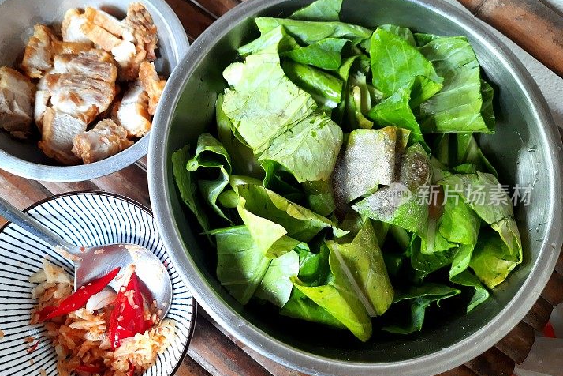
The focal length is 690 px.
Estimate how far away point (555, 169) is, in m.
0.34
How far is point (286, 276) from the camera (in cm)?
34.1
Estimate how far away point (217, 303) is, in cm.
32.6
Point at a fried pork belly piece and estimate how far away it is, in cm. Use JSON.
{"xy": [116, 35], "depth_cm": 40.5}
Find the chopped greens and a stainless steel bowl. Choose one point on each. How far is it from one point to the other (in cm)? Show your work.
Chopped greens: pixel (352, 176), depth ≈ 34.5 cm
Stainless steel bowl: pixel (7, 46), depth ≈ 41.3 cm
Difference in the image plane ≈ 21.1 cm
Depth difference = 41.3 - 34.5 = 6.8 cm
Distance = sqrt(difference in the image plane^2 + depth difference^2) = sqrt(21.1^2 + 6.8^2) = 22.2 cm
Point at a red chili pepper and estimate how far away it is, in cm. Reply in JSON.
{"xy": [77, 298], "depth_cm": 39.1}
